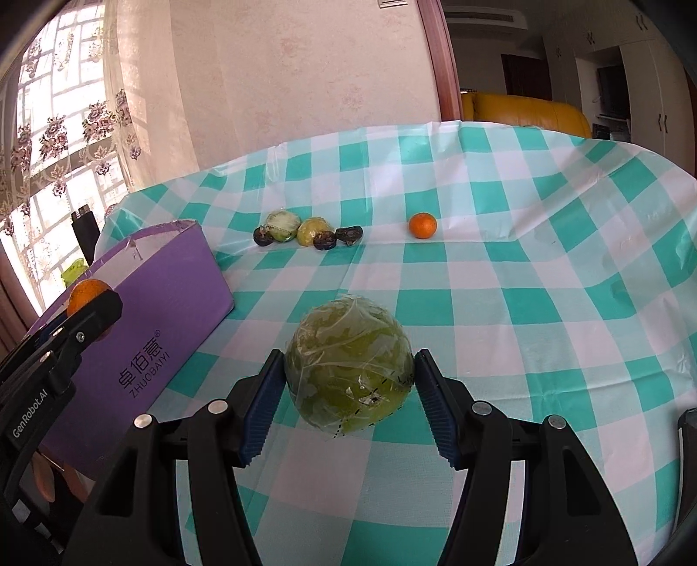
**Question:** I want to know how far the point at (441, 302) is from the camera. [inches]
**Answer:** 10.2 in

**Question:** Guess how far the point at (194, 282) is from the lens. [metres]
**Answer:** 0.255 m

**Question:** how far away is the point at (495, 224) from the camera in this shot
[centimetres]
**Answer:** 35.4 cm

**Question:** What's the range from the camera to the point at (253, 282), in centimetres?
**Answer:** 36.4 cm

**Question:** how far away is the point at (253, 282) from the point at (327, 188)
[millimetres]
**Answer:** 223 mm

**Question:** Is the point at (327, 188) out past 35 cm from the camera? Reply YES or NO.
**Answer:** YES

